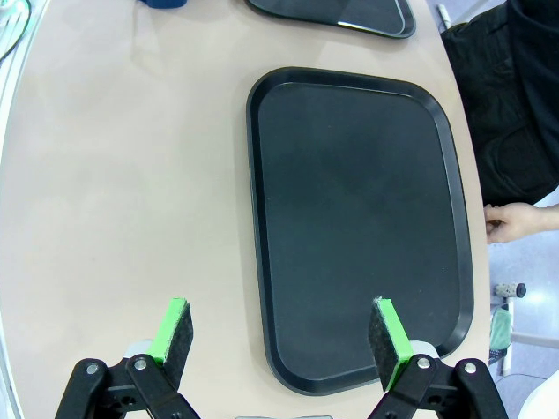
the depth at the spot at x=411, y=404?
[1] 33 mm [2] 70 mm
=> [2] 70 mm
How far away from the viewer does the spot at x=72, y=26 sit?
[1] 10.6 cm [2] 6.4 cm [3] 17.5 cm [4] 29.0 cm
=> [4] 29.0 cm
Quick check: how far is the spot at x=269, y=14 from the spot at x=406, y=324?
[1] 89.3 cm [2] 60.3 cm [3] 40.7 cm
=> [3] 40.7 cm
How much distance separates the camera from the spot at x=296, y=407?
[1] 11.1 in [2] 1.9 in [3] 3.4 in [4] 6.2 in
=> [1] 11.1 in
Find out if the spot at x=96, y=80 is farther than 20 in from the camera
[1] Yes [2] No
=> [2] No
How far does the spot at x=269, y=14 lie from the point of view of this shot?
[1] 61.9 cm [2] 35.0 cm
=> [2] 35.0 cm
